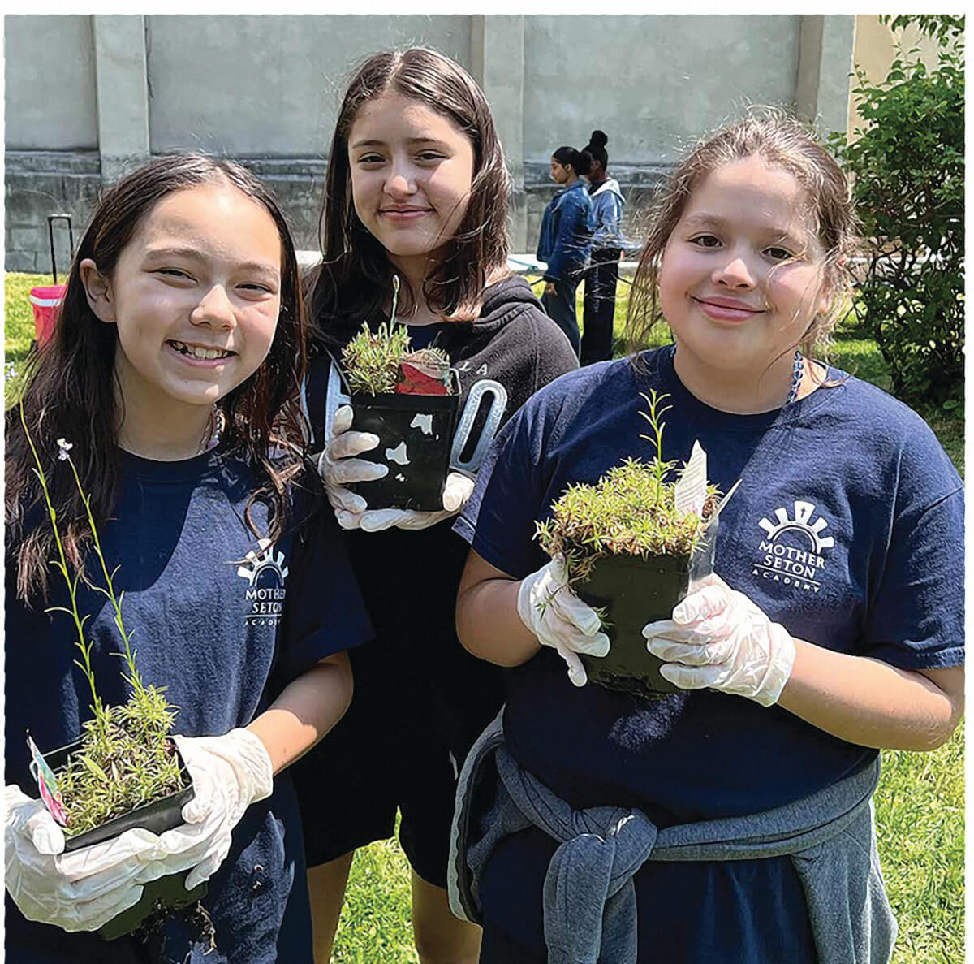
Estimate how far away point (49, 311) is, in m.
5.848
